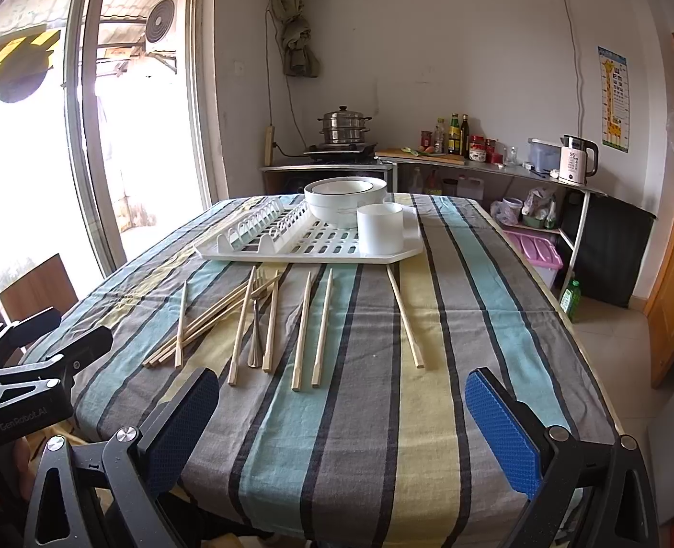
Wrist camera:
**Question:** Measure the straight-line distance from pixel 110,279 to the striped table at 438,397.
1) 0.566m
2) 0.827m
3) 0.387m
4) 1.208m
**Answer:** 1) 0.566m

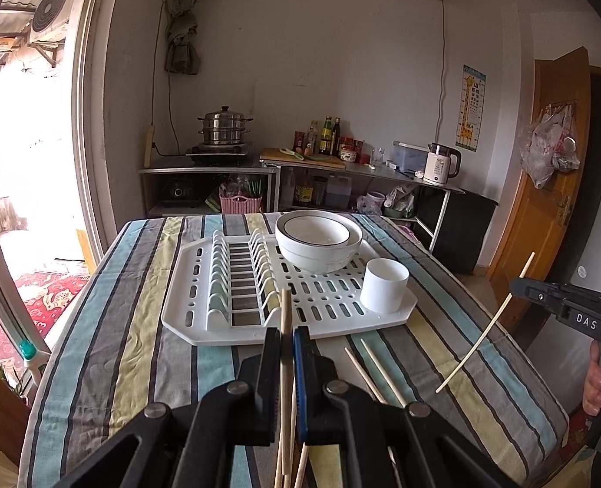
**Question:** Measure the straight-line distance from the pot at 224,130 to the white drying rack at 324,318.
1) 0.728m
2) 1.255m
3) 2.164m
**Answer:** 2) 1.255m

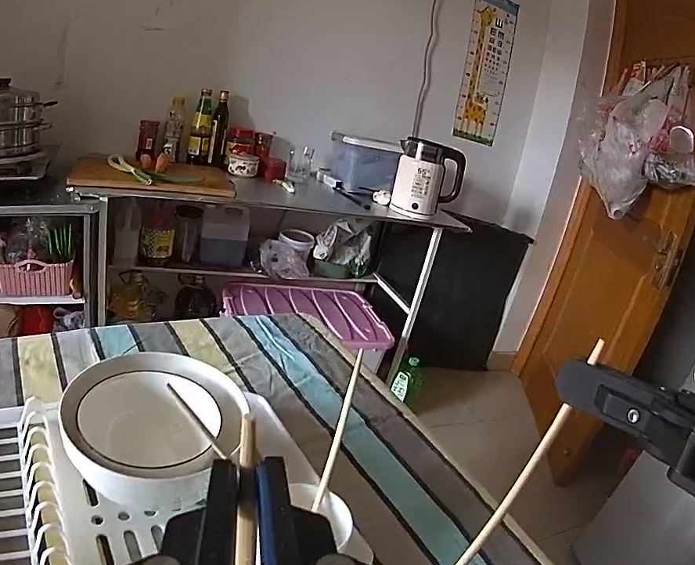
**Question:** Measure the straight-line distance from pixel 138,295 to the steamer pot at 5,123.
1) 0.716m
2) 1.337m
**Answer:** 1) 0.716m

